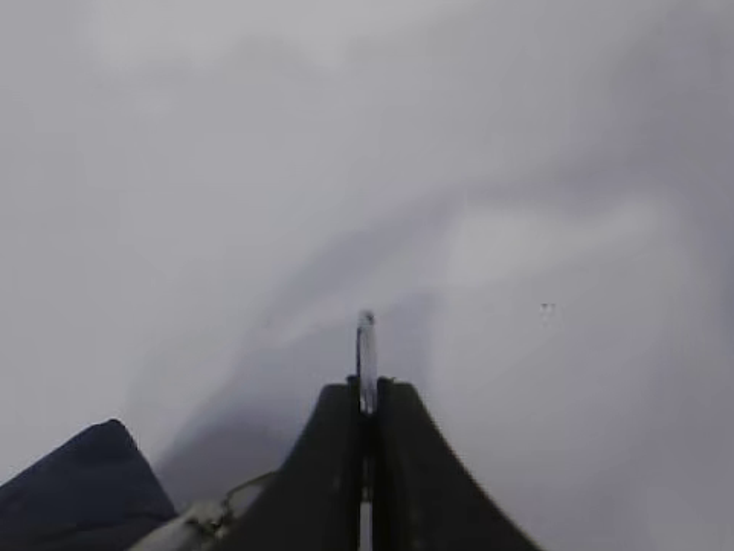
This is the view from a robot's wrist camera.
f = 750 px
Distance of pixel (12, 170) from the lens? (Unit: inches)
Around 13.1 in.
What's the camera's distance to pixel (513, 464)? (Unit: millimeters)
Around 241 mm.
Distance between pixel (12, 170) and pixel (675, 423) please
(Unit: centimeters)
Around 28.5 cm.
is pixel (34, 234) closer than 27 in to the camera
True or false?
True.
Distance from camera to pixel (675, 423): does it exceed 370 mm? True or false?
False.
